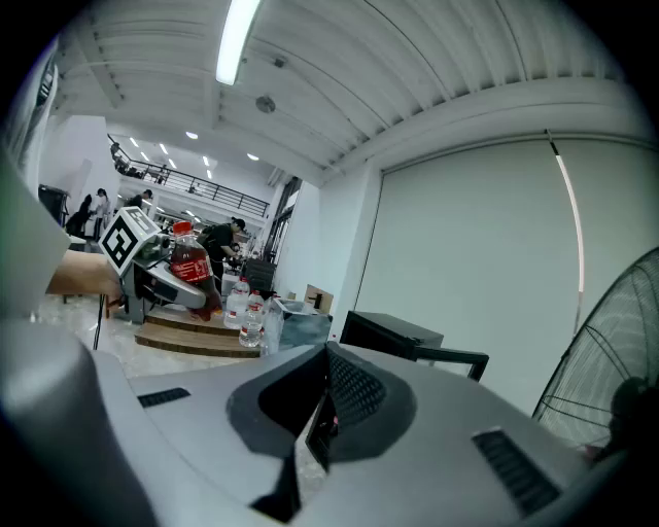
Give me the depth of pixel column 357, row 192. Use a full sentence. In camera coordinates, pixel column 357, row 192 has a depth of 5.2 feet.
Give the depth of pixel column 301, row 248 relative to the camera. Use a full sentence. Seen from the camera, pixel column 301, row 248 lies at a depth of 7.9 feet.
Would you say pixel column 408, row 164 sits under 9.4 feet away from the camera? yep
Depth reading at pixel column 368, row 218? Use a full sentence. The depth of pixel column 368, row 218 is 5.0 feet.
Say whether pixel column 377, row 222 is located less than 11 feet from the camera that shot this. yep
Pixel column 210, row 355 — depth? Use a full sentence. The distance from the camera to pixel column 210, row 355 comes out to 3.9 feet.
